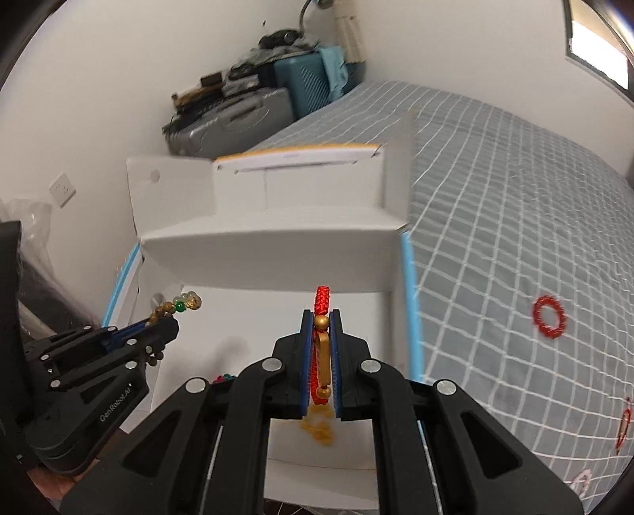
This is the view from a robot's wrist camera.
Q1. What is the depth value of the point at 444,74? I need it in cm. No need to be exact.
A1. 76

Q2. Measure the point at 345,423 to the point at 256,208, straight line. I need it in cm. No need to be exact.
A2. 40

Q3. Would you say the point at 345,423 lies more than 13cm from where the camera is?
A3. Yes

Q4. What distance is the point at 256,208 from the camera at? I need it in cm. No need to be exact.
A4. 46

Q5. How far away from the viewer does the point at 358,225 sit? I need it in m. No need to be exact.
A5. 0.22

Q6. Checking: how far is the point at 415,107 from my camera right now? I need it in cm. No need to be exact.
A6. 77

